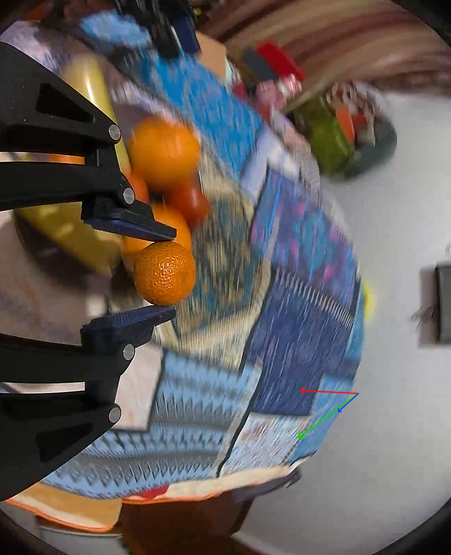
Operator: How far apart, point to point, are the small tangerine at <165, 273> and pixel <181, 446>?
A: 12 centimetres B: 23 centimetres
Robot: B
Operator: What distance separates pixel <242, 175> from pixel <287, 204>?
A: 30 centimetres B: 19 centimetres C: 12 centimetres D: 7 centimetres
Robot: C
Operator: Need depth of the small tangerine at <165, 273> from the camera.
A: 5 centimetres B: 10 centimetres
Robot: B
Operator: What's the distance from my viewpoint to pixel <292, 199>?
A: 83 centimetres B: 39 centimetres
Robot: B
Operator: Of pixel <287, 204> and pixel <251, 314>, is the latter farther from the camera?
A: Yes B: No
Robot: B
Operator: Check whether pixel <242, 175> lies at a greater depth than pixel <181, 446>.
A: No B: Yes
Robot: B
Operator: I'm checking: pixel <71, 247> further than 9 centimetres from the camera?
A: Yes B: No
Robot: A
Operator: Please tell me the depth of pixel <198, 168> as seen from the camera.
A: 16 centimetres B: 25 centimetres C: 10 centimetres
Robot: B
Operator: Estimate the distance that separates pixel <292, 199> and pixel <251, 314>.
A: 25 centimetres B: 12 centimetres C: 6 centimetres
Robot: A
